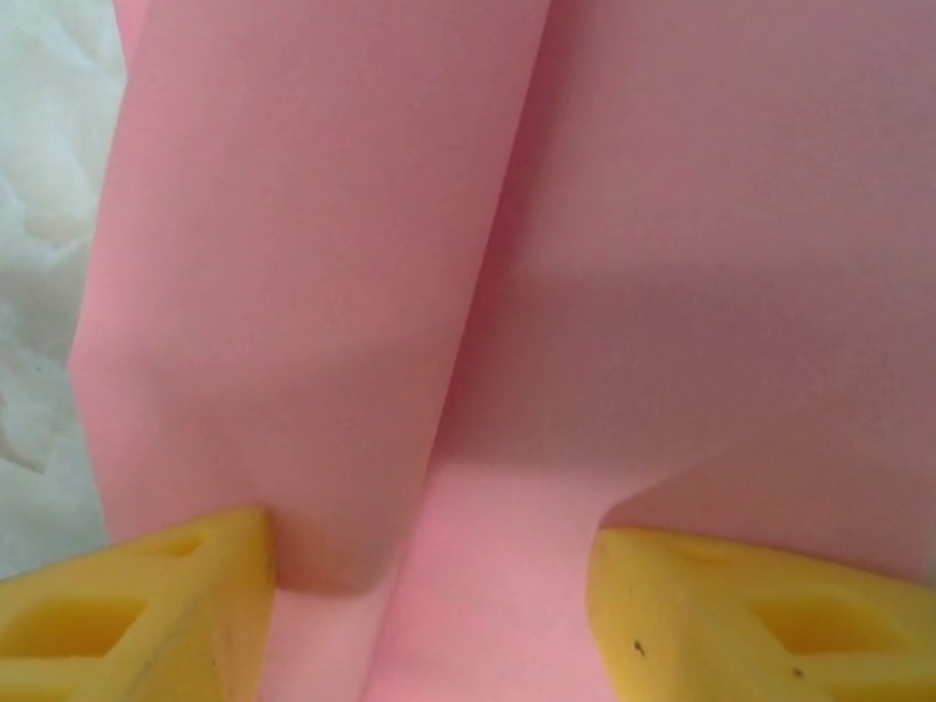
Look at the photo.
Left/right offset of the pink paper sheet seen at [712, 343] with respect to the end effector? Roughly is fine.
Roughly 1 inch right.
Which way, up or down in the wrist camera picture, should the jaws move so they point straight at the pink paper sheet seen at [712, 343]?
It has to go up to point at the pink paper sheet seen at [712, 343].
